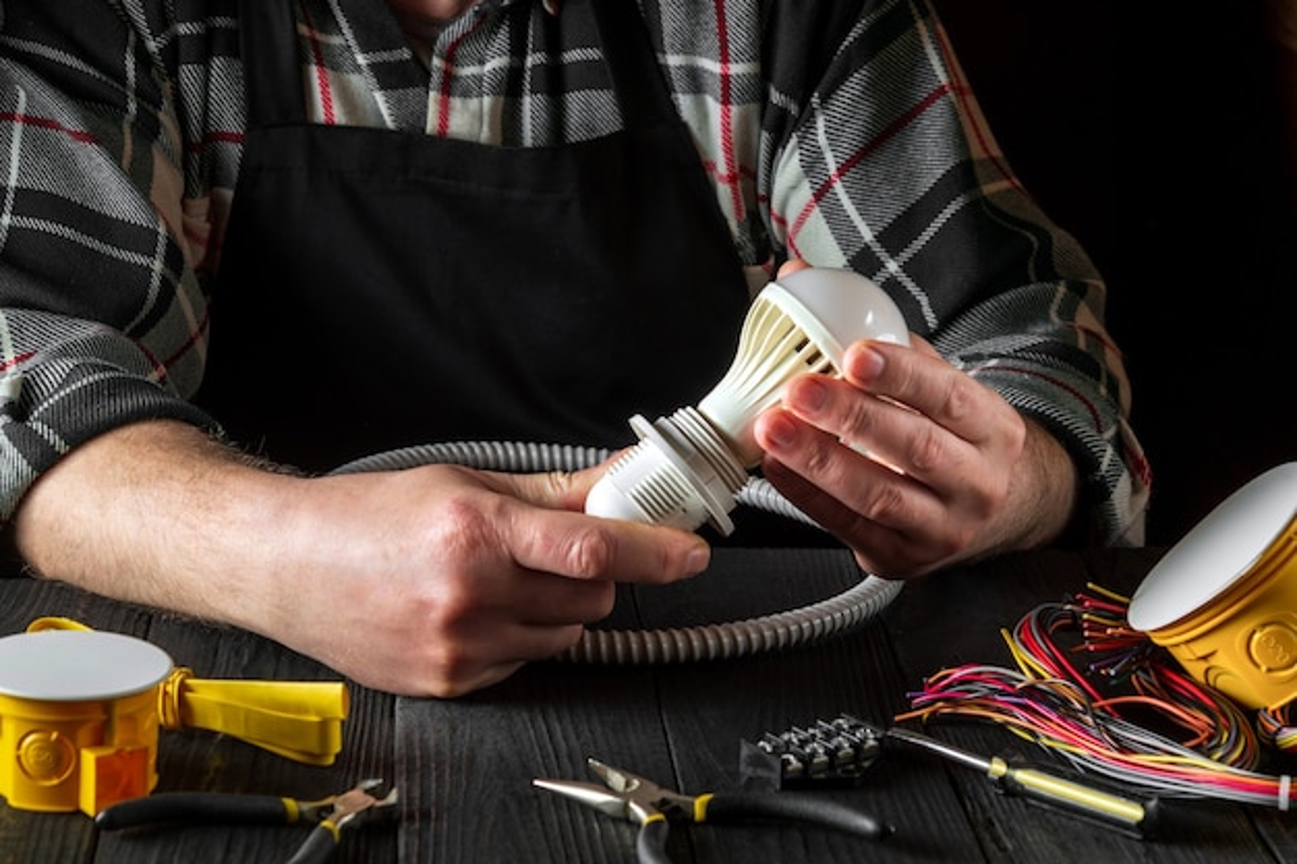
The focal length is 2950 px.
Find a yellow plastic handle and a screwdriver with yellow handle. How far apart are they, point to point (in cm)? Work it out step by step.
Yellow plastic handle: at (260, 713), depth ~ 158.5 cm
Screwdriver with yellow handle: at (1047, 786), depth ~ 157.2 cm
Difference in the image plane ~ 42.2 cm
Depth difference = 158.5 - 157.2 = 1.3 cm
Straight-line distance = sqrt(difference in the image plane**2 + depth difference**2) = sqrt(42.2**2 + 1.3**2) = 42.2 cm
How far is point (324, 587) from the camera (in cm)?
168.9
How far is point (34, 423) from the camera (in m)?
1.853
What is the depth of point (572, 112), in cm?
225.9
